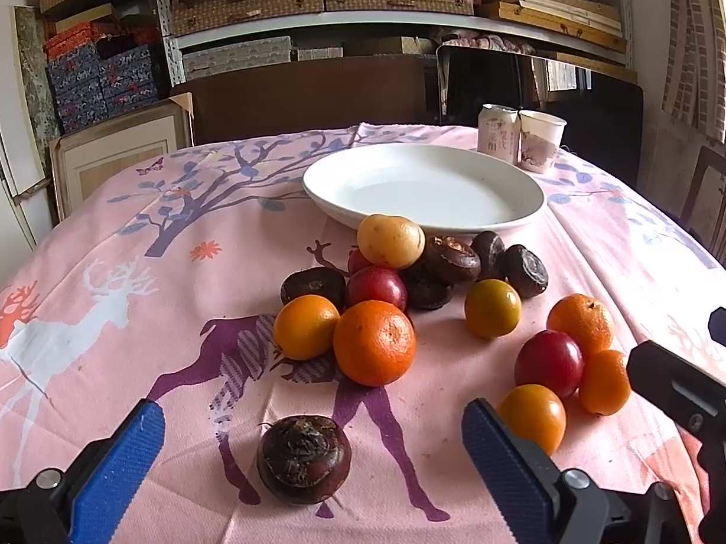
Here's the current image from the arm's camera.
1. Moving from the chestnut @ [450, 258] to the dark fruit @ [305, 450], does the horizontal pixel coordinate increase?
No
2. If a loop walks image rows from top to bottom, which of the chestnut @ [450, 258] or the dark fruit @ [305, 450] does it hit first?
The chestnut
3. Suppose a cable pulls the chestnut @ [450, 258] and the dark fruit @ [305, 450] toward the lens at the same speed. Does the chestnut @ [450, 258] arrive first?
No
